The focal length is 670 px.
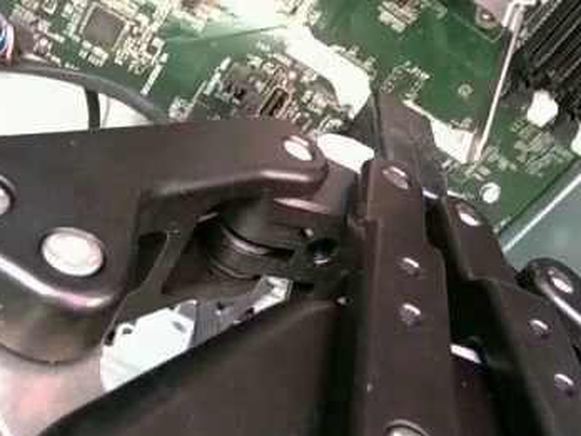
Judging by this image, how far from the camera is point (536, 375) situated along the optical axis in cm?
8.2

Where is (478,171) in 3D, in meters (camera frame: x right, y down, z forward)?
(0.069, -0.017, 0.240)

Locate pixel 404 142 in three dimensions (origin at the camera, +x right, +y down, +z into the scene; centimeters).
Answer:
(2.5, -1.6, 14.2)

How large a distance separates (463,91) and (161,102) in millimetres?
104

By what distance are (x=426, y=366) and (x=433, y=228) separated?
0.166 ft

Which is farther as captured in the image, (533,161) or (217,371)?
(533,161)

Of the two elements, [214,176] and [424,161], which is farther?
[424,161]

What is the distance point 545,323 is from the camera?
9.5 cm

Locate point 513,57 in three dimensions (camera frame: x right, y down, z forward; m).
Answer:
(0.073, -0.053, 0.211)

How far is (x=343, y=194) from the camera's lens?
0.119 m

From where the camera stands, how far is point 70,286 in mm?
68

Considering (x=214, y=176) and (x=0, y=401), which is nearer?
(x=0, y=401)

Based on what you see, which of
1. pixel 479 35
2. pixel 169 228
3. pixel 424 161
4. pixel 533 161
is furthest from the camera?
pixel 533 161

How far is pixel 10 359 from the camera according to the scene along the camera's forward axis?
2.80 inches

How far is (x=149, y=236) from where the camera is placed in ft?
0.322

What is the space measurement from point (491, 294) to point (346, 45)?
136mm

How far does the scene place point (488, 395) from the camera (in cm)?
8.7

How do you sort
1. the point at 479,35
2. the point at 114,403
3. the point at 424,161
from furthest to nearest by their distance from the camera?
the point at 479,35 → the point at 424,161 → the point at 114,403

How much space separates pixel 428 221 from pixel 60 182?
0.069 metres

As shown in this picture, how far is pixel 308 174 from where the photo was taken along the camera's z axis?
0.110m

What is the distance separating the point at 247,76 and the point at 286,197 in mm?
123

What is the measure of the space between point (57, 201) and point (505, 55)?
0.174 metres

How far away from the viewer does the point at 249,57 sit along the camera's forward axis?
0.220 m
